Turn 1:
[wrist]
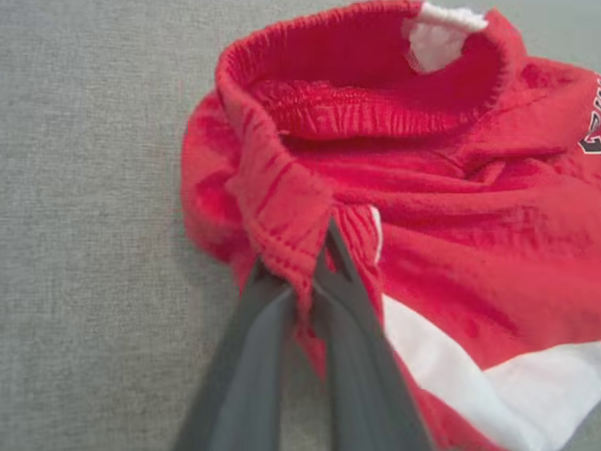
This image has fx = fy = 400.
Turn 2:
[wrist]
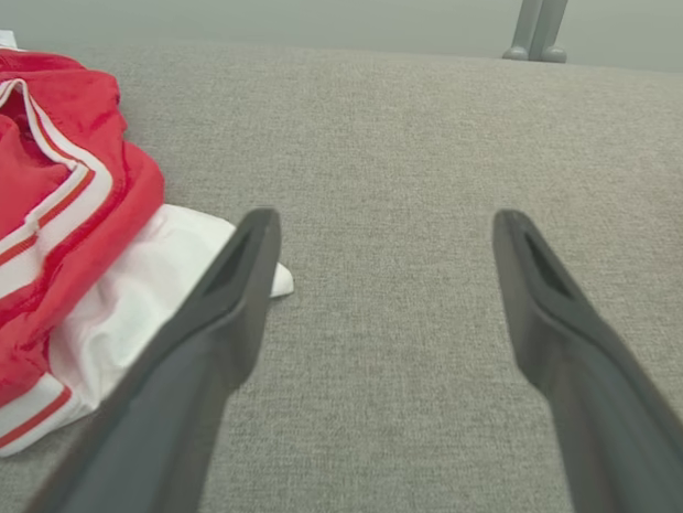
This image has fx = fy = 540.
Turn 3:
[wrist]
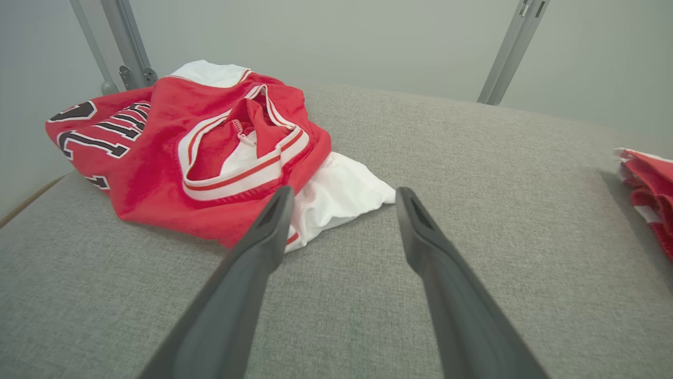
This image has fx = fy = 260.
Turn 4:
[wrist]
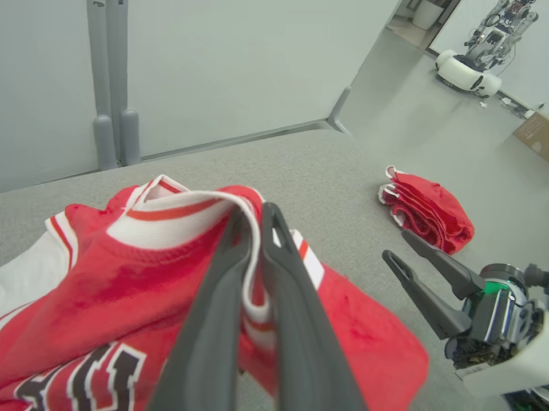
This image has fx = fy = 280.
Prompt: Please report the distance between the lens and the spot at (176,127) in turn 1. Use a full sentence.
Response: In camera coordinates, the spot at (176,127) in turn 1 has a depth of 16.3cm.

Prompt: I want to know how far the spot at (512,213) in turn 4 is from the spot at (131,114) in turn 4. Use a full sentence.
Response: Measured point to point, the spot at (512,213) in turn 4 and the spot at (131,114) in turn 4 are 181.5cm apart.

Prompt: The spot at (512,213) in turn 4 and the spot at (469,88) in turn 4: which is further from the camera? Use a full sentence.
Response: Comparing the spot at (512,213) in turn 4 with the spot at (469,88) in turn 4, the object at greater depth is the spot at (469,88) in turn 4.

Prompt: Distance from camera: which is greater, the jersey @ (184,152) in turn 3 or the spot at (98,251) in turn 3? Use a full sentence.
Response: Between the spot at (98,251) in turn 3 and the jersey @ (184,152) in turn 3, the one that lies farther from the camera is the jersey @ (184,152) in turn 3.

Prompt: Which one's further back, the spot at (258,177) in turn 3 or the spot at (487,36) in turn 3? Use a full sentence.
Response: Depth comparison of the spot at (258,177) in turn 3 and the spot at (487,36) in turn 3: the farther is the spot at (487,36) in turn 3.

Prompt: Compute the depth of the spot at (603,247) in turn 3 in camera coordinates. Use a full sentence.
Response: The spot at (603,247) in turn 3 lies at roughly 18.4cm from the camera.

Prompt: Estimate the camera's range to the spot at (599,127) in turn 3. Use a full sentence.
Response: The spot at (599,127) in turn 3 sits 33.1cm from the camera.

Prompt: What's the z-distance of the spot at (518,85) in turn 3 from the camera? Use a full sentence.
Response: Looking through the camera, the spot at (518,85) in turn 3 is about 68.9cm away.

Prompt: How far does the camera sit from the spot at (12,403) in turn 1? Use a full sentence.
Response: The camera sees the spot at (12,403) in turn 1 at a depth of 10.9cm.

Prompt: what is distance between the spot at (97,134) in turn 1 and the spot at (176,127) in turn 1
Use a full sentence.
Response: Between the spot at (97,134) in turn 1 and the spot at (176,127) in turn 1, the distance is 3.1cm.

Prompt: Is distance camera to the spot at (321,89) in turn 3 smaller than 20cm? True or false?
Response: False

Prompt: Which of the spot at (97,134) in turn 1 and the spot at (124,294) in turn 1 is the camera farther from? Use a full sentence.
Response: Depth comparison of the spot at (97,134) in turn 1 and the spot at (124,294) in turn 1: the farther is the spot at (97,134) in turn 1.

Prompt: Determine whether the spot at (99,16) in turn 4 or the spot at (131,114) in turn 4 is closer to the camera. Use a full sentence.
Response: Of the spot at (99,16) in turn 4 and the spot at (131,114) in turn 4, the camera is closer to the spot at (99,16) in turn 4.

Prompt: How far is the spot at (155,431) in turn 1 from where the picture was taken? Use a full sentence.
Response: Along the camera's viewing axis, the spot at (155,431) in turn 1 is 11.8cm out.

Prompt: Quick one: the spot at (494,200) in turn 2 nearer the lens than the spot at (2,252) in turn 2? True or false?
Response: False

